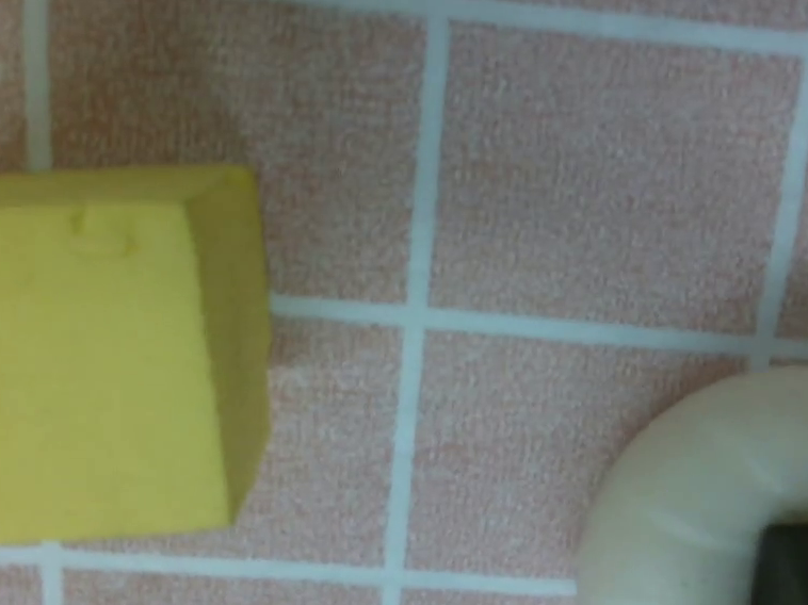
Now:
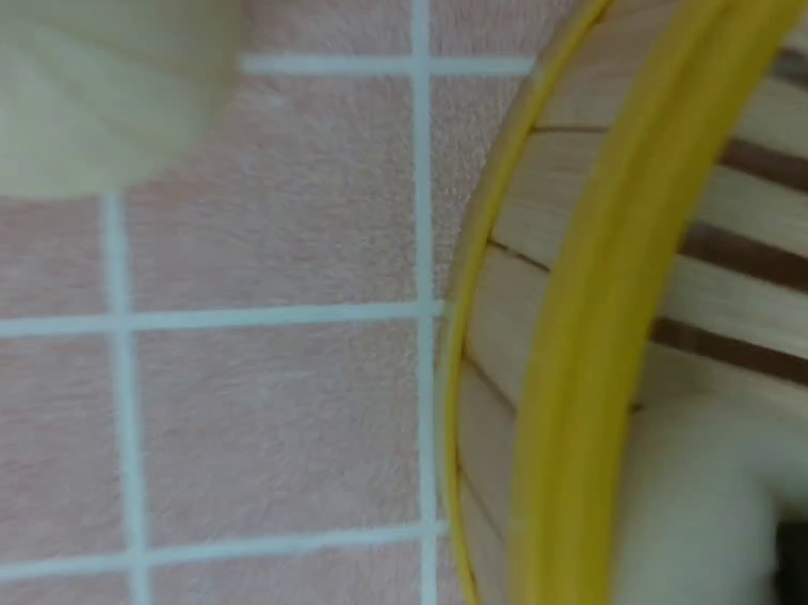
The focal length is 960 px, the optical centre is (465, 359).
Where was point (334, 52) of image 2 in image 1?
out of view
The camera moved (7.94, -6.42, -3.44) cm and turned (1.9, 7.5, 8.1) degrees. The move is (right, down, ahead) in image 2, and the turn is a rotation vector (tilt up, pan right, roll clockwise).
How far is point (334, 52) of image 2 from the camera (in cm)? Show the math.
In image 1: out of view, so can't triangulate
Depth: about 15.0 cm
